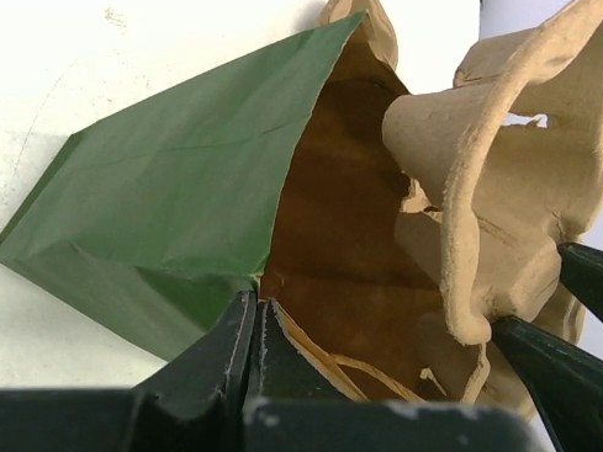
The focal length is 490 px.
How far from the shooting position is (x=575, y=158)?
0.184m

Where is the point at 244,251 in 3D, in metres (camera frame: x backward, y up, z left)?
(-0.137, -0.007, 0.016)

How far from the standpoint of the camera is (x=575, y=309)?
207mm

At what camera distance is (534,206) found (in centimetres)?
19.1

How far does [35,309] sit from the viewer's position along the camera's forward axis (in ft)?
1.130

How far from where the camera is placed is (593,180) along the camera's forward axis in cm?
18.6

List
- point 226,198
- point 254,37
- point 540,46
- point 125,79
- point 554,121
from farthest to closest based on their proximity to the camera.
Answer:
point 254,37 → point 125,79 → point 554,121 → point 226,198 → point 540,46

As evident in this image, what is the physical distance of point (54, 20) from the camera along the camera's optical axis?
356 mm

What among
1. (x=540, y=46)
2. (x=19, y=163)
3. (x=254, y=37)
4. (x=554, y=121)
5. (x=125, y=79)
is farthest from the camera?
(x=254, y=37)

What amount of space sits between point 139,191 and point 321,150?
0.289 feet

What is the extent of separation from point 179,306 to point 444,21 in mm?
715

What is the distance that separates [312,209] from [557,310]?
124 millimetres

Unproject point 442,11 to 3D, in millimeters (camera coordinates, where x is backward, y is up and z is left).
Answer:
(-744, 317, -207)

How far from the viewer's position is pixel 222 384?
0.078 m

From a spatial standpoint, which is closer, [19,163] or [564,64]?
[564,64]

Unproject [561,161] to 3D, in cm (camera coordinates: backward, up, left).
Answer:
(-18.7, 2.4, -9.7)

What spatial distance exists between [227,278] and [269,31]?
1.392 ft

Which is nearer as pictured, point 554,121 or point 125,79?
point 554,121

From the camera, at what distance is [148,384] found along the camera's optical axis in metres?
0.078

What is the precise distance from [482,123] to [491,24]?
2.840 ft

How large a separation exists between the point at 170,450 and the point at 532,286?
0.166m

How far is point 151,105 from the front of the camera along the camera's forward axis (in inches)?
10.29

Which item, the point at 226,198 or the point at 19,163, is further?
the point at 19,163
